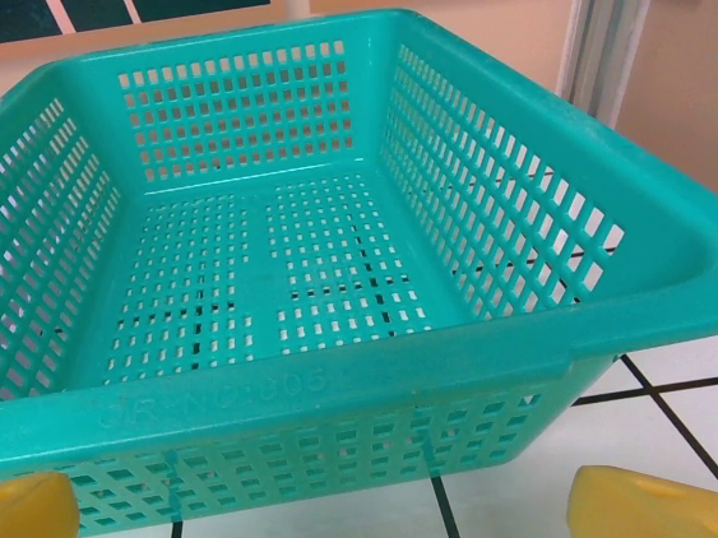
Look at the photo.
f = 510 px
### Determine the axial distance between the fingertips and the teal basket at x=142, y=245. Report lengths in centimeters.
Something like 26.3 cm.

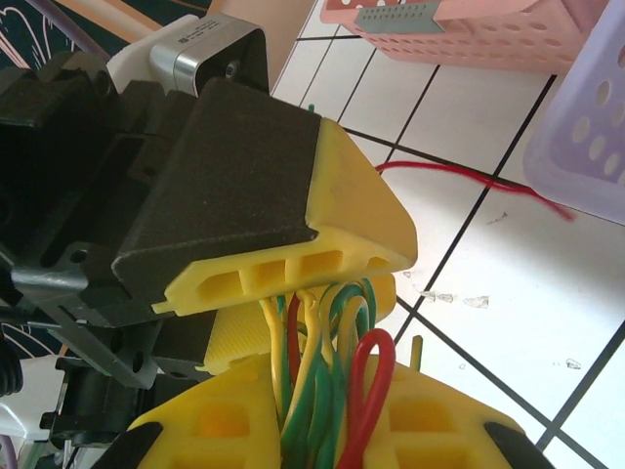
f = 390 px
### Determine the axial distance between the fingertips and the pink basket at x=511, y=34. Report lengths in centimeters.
Something like 16.4 cm.

